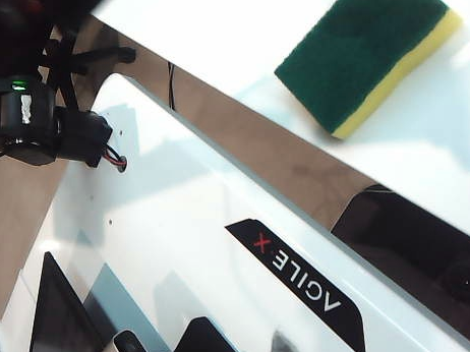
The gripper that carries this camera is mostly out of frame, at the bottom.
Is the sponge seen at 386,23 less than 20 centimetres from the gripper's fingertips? No.
